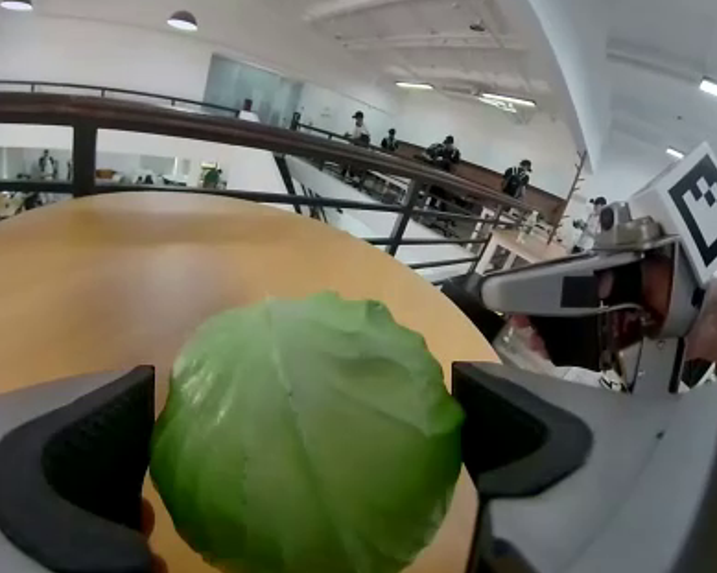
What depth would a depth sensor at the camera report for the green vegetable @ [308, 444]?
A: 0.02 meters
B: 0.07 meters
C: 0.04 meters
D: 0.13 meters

B

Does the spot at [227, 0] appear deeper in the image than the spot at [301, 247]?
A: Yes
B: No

A

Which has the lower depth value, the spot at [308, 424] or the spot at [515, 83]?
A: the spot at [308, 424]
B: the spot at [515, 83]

A

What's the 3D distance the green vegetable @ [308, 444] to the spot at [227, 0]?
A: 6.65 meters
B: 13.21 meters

A

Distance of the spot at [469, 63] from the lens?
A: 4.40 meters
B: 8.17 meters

A

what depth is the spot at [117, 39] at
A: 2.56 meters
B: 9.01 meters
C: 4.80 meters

A

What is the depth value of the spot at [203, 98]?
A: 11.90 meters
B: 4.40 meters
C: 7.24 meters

B

